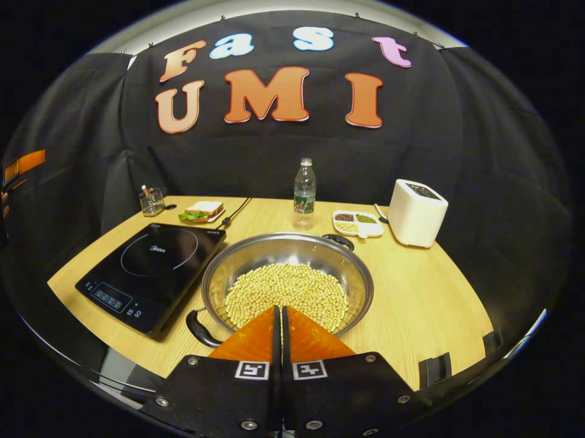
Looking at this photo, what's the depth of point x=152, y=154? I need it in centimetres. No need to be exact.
81 cm.

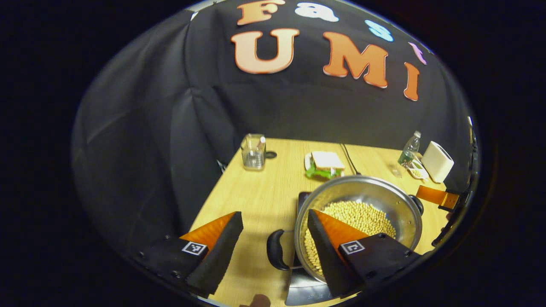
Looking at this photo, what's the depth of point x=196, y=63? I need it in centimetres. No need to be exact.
47 cm.

